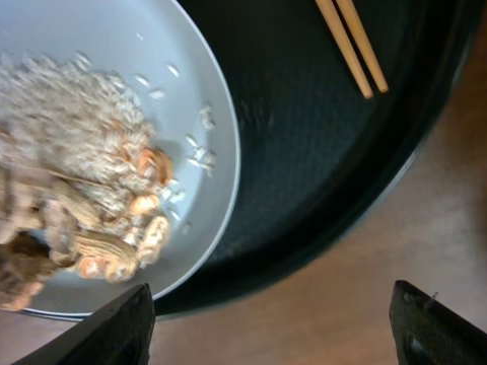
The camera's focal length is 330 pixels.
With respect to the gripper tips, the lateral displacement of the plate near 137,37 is 6 centimeters left.
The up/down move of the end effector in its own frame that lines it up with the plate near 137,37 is 7 centimeters up.
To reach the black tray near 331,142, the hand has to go right.
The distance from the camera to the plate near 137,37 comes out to 15 centimeters.
